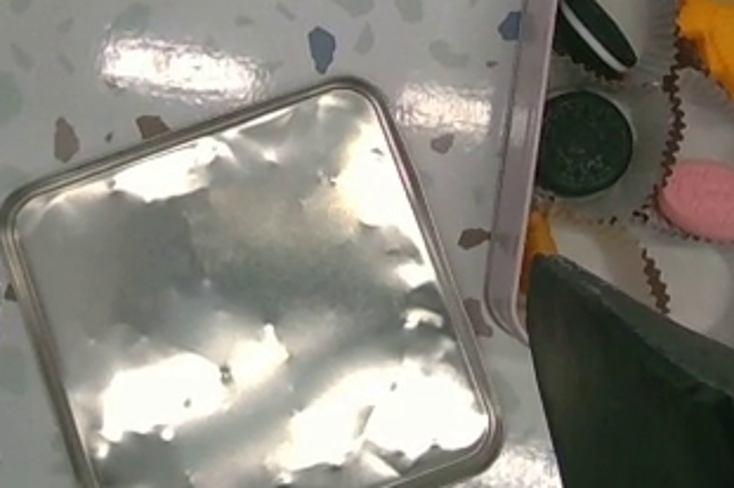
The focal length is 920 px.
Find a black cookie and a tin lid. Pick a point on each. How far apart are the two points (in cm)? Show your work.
Black cookie: pixel (584, 137), depth ≈ 39.9 cm
Tin lid: pixel (237, 288), depth ≈ 41.3 cm
Offset in the image plane ≈ 16.6 cm
Depth offset = 41.3 - 39.9 = 1.4 cm
Straight-line distance = √(offset in the image plane² + depth offset²) = √(16.6² + 1.4²) = 16.7 cm
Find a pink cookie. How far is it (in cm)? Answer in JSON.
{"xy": [709, 196], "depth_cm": 38.2}
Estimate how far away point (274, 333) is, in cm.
41.1
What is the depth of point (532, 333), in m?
0.15
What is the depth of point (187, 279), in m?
0.41
